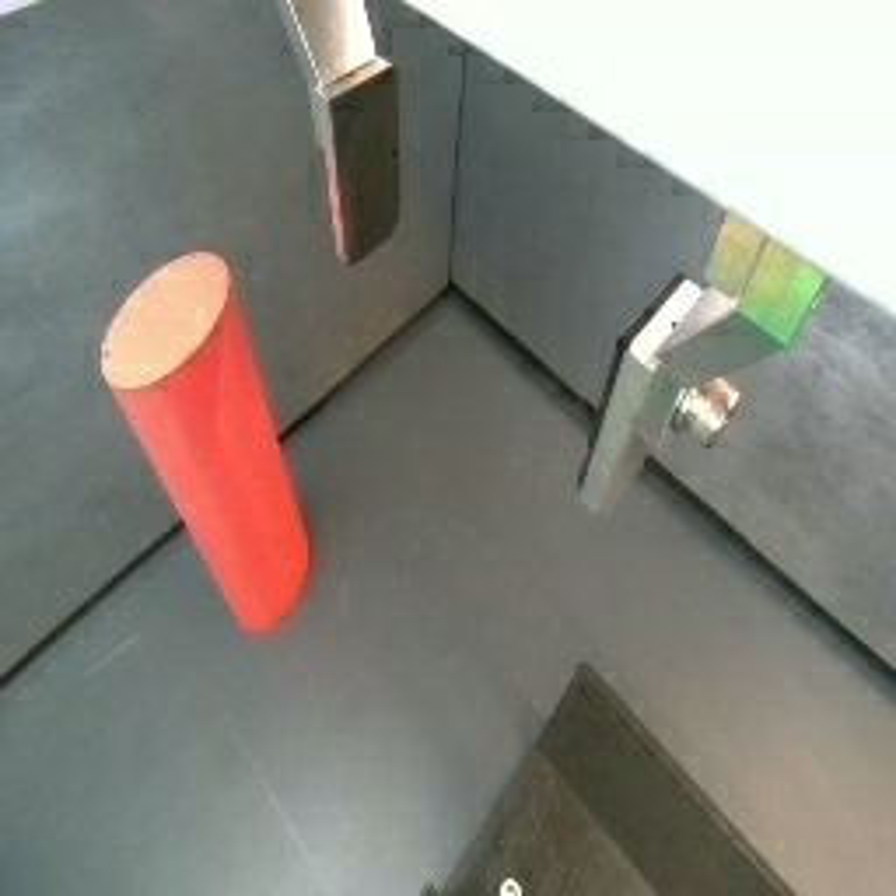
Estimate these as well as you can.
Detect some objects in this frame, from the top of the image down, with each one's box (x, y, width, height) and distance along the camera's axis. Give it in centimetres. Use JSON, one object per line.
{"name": "red wooden cylinder", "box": [102, 252, 206, 378], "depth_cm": 18.2}
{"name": "black plastic tray", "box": [441, 665, 350, 231], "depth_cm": 24.6}

